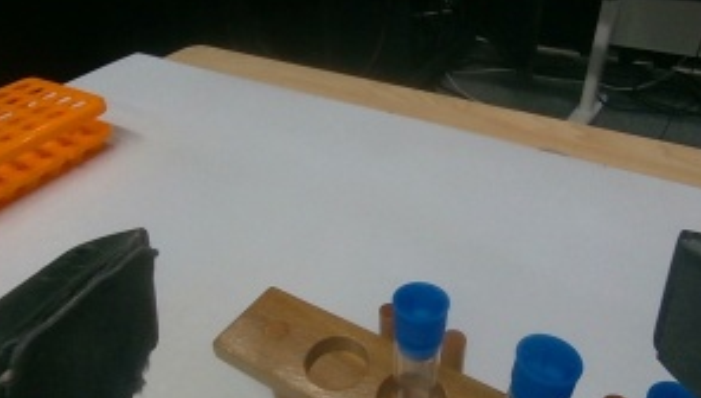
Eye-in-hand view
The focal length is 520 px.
[INFO] estimated depth of the wooden rack at (x=278, y=347): 0.186 meters.
[INFO] pixel (x=462, y=117)–the wooden rack at (x=278, y=347) distance: 0.401 meters.
[INFO] pixel (x=58, y=67) vs pixel (x=576, y=273) closest: Pixel (x=576, y=273).
[INFO] nearest pick (pixel (x=479, y=321), pixel (x=462, y=117)): Pixel (x=479, y=321).
[INFO] distance from pixel (x=299, y=46) to pixel (x=58, y=67): 0.739 meters.
[INFO] pixel (x=240, y=58) z-depth: 0.713 meters.
[INFO] pixel (x=299, y=46) observed depth: 1.724 meters.
